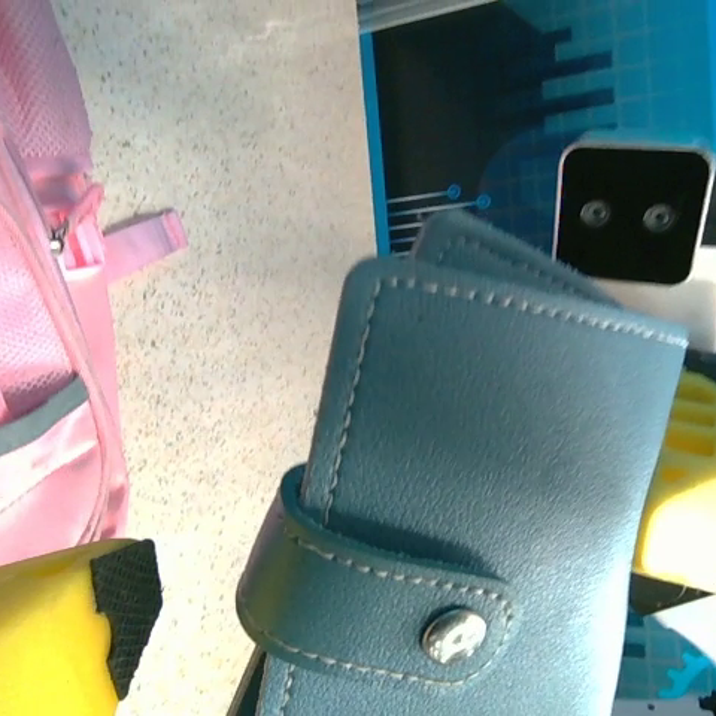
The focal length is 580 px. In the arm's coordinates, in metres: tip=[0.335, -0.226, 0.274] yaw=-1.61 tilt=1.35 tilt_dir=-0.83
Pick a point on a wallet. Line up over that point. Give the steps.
Wallet: at (472, 494)
Going straight down, the gripper lands: left of the picture
Offset right in the picture: about -0.022 m, after correcting for the viewing angle (in raw pixels, the point is right of the landing spot)
Offset up in the picture: about 0.011 m
Picture right, in the arm's axes = (cos(yaw), sin(yaw)) = (cos(-1.61), sin(-1.61)) = (-0.039, -0.999)
Picture up, in the arm's axes = (-sin(yaw), cos(yaw)) = (0.999, -0.039)
Move = offset right * picture right + offset up * picture up = -0.022 * (-0.039, -0.999) + 0.011 * (0.999, -0.039) = (0.012, 0.022) m
Target = tip + move = (0.335, -0.226) + (0.012, 0.022) = (0.347, -0.204) m
Distance to move = sqrt(0.012^2 + 0.022^2) = 0.025 m
Lined up to begin with (within 0.02 m)? 0.025 >= 0.02, so no
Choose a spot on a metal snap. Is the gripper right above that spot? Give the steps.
Metal snap: at (454, 639)
Going straight down, the gripper lands: left of the picture
Offset right in the picture: about -0.018 m, after correcting for the viewing angle (in raw pixels, the point is right of the landing spot)
Offset up in the picture: about -0.007 m
Picture right, in the arm's axes = (cos(yaw), sin(yaw)) = (cos(-1.61), sin(-1.61)) = (-0.039, -0.999)
Picture up, in the arm's axes = (-sin(yaw), cos(yaw)) = (0.999, -0.039)
Move = offset right * picture right + offset up * picture up = -0.018 * (-0.039, -0.999) + (-0.007) * (0.999, -0.039) = (-0.006, 0.018) m
Target = tip + move = (0.335, -0.226) + (-0.006, 0.018) = (0.329, -0.208) m
Distance to move = sqrt((-0.006)^2 + 0.018^2) = 0.019 m
Lined up (within 0.02 m)? 0.019 < 0.02, so yes
